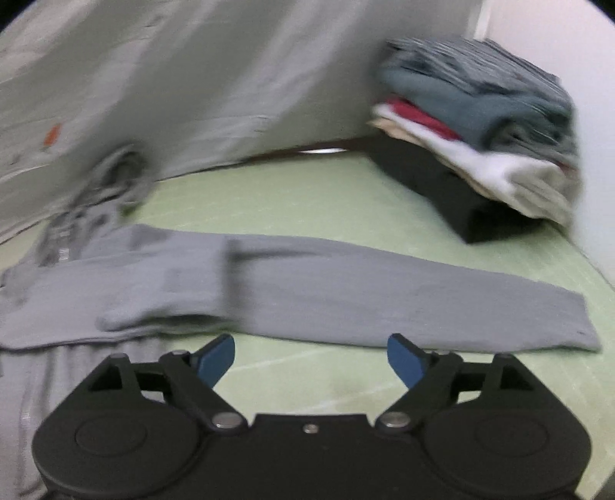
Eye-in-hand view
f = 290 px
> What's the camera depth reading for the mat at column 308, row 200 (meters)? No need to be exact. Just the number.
0.41
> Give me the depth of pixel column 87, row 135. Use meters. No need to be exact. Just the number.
0.36
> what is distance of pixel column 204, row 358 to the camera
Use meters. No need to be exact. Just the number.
0.10
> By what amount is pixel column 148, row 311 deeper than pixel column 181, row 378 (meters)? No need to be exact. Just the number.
0.14
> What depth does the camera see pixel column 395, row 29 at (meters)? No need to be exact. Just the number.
0.36
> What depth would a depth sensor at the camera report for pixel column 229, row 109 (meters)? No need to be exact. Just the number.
0.43
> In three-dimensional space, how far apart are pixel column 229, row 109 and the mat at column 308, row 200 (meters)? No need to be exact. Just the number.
0.23
